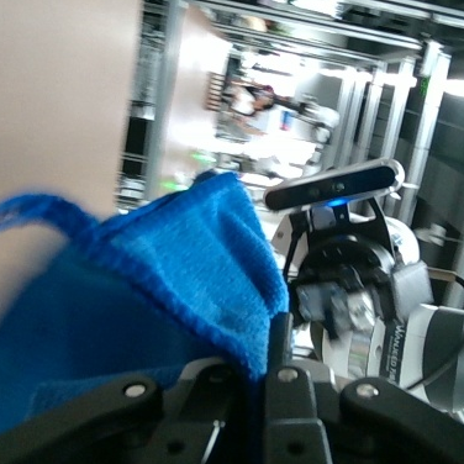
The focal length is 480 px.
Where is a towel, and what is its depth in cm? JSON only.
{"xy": [170, 283], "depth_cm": 16.5}
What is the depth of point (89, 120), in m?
1.116
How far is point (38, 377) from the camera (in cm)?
20.1
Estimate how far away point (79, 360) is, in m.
0.200
